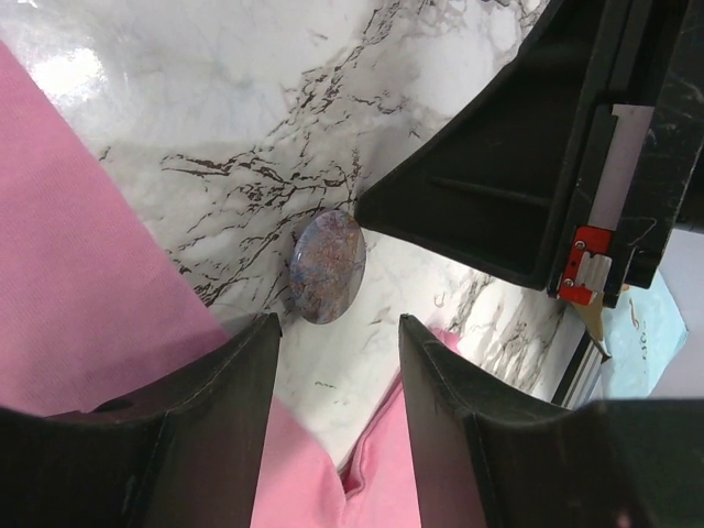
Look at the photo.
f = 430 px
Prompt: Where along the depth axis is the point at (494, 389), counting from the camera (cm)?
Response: 8.2

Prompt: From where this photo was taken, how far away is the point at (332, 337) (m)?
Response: 0.177

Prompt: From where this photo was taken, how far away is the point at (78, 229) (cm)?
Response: 10.4

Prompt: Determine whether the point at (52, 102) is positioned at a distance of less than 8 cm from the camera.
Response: no

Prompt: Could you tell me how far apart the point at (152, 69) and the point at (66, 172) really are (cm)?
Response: 3.5

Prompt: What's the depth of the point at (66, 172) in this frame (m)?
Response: 0.100

